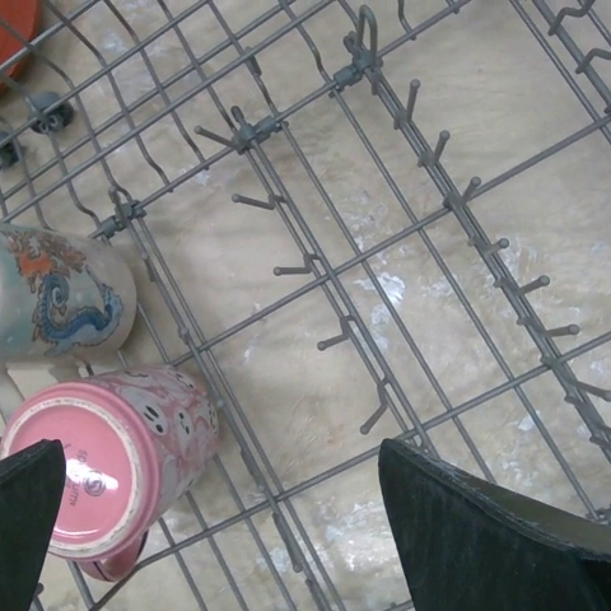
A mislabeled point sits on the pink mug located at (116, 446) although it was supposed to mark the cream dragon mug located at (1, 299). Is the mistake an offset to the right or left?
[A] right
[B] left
[A]

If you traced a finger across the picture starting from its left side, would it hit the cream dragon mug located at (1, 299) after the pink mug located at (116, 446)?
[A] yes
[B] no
[B]

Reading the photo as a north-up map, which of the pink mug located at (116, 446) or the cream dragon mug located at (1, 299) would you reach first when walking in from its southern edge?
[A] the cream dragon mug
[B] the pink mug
[B]

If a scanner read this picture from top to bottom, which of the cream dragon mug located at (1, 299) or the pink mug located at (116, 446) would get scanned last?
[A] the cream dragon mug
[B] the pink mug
[B]

